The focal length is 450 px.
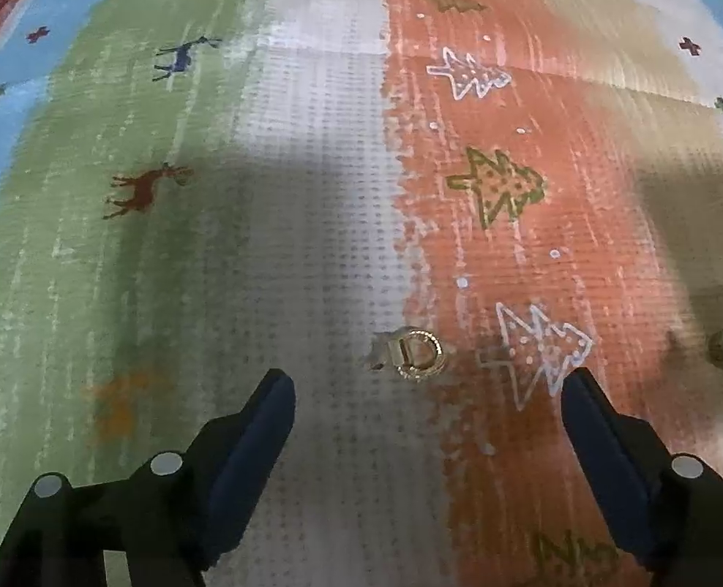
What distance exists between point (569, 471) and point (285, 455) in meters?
0.093

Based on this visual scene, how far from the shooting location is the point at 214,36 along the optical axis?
19.7cm

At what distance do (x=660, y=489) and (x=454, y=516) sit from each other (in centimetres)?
7.5

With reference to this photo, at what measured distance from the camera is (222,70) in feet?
0.616

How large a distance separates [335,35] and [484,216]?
0.404 feet

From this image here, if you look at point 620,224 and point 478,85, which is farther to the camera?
point 478,85

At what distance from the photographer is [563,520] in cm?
12.6

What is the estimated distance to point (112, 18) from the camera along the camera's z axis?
0.675 feet

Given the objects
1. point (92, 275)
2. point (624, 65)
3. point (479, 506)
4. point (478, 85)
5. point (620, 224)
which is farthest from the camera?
point (624, 65)

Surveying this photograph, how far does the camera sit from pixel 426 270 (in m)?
0.157

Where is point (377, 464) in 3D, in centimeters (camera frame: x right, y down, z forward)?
(0.4, 5.3, 13.1)

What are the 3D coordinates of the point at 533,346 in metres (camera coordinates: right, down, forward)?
(0.059, 0.019, 0.148)

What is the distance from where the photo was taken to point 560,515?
0.416 feet

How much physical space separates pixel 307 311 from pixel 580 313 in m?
0.099

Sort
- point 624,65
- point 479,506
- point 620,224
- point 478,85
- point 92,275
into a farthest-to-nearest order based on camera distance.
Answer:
point 624,65, point 478,85, point 620,224, point 92,275, point 479,506

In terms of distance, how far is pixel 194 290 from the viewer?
14.8cm

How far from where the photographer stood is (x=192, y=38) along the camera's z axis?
0.197 metres

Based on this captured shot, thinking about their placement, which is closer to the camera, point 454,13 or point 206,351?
point 206,351

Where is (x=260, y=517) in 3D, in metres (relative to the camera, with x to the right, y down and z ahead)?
(-0.032, 0.068, 0.122)

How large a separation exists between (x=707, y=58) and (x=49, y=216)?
1.402ft

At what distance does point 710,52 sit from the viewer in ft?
0.779

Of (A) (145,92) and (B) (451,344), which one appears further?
(A) (145,92)

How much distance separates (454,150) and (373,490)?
5.28 inches
